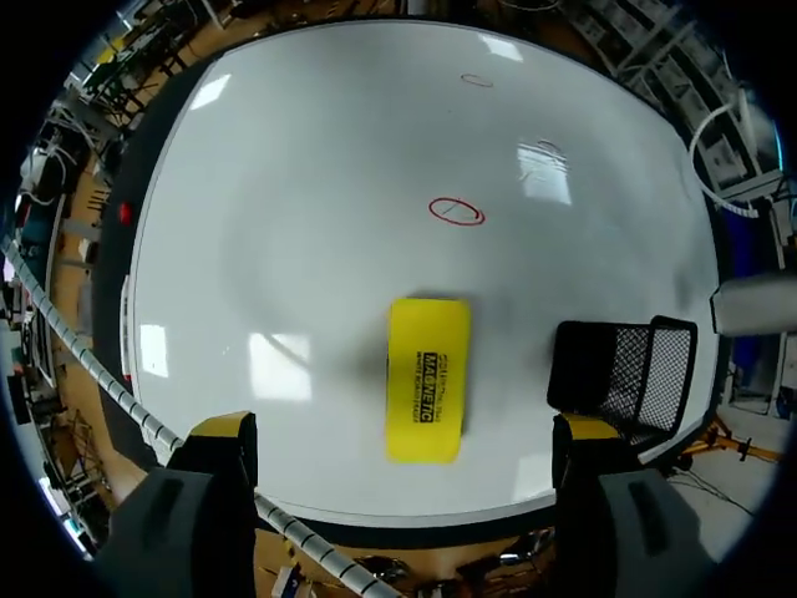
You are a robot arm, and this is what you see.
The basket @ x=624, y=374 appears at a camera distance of 14.2 cm.
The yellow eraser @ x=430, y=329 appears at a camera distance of 15.9 cm.
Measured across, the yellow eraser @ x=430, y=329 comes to 4.8 cm.
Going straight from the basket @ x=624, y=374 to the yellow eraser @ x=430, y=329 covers 15.7 cm.
